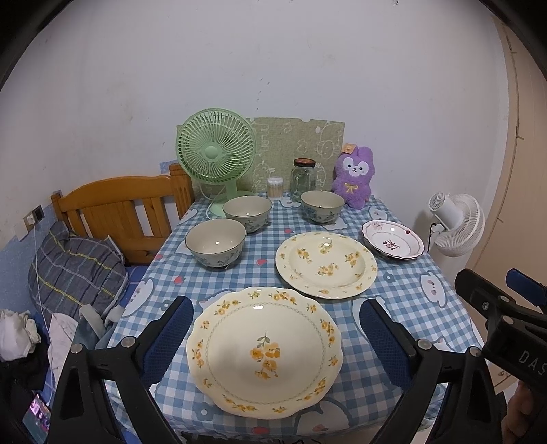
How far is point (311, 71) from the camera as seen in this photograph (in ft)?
1.723

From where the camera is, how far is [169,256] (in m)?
0.452

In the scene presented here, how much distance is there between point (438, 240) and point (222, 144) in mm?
891

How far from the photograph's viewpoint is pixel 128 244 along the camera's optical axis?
85.3 cm

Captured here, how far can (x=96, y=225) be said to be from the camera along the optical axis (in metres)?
0.783

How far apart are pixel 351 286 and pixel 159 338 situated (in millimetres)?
326

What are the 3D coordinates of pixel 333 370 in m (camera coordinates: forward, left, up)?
(0.223, -0.073, -0.167)

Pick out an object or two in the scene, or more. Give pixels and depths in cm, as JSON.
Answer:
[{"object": "cotton-swab tub", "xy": [275, 187], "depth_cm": 68.7}, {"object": "green fan", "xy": [216, 154], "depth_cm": 47.3}, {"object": "white floor fan", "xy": [455, 222], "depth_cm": 61.9}, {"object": "purple plush", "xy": [354, 178], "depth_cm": 63.7}, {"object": "round cream flowered plate", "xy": [325, 264], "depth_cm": 43.6}, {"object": "blue checked tablecloth", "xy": [260, 253], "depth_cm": 47.7}]

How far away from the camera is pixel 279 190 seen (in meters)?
0.700

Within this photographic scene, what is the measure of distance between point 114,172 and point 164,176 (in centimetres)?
28.0

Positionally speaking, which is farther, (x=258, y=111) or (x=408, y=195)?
(x=408, y=195)

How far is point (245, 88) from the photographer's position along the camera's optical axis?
1.832 feet

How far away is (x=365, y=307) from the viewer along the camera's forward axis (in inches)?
4.12

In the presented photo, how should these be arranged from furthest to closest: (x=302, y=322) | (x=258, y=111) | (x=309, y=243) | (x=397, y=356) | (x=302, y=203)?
(x=258, y=111) → (x=302, y=203) → (x=309, y=243) → (x=302, y=322) → (x=397, y=356)

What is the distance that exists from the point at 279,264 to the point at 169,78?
728 mm

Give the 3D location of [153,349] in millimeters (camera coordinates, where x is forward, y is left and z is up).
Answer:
(66, 50, -45)

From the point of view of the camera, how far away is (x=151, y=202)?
0.746 m

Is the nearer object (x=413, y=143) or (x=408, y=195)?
(x=413, y=143)
